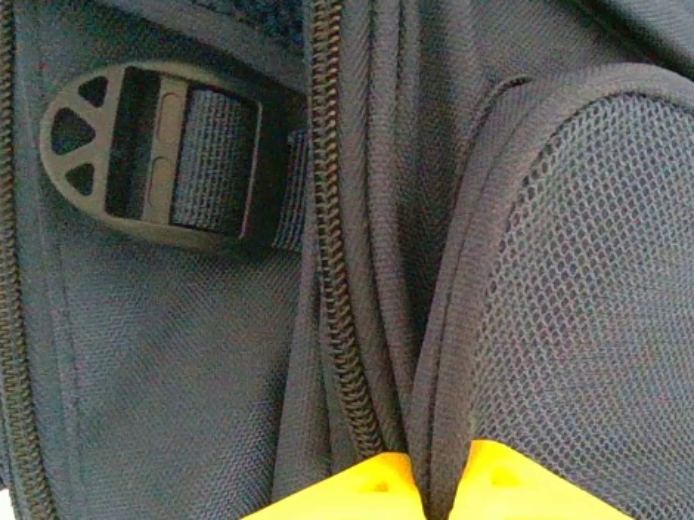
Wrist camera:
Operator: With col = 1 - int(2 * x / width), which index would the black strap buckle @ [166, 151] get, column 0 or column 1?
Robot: column 1
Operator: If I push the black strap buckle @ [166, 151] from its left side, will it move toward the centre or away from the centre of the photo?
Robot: toward the centre
